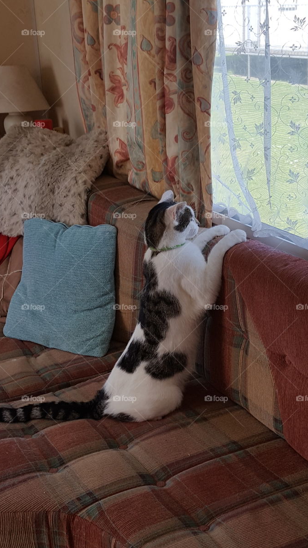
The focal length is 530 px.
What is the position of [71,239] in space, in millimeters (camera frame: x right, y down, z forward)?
(-340, -144, 2177)

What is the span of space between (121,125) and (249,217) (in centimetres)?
86

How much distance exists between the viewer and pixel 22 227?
2481mm

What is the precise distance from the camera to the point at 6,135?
9.00ft

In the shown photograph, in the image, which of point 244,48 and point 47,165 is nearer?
point 244,48

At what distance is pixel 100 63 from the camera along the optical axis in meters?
2.47

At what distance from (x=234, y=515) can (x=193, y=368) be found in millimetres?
579

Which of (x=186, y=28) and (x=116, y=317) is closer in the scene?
(x=186, y=28)

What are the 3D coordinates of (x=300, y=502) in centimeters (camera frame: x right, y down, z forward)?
(36, 56, 128)

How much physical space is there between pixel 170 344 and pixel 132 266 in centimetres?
47

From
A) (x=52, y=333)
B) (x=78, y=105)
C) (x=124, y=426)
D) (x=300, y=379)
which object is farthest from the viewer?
(x=78, y=105)

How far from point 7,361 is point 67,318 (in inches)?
11.2

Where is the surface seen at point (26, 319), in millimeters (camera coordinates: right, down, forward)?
(-532, 192, 2197)

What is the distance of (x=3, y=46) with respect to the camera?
330cm

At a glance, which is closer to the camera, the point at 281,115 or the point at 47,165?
the point at 281,115

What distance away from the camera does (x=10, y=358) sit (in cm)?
207

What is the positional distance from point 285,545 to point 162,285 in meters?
0.80

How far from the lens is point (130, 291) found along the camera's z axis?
2.08m

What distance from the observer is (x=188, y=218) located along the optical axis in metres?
1.68

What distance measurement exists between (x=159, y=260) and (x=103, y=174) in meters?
1.01

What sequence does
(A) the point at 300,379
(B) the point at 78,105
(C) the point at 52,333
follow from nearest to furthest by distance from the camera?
(A) the point at 300,379 → (C) the point at 52,333 → (B) the point at 78,105

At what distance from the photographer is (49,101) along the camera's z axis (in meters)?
3.43

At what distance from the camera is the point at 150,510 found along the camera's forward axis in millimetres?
1288
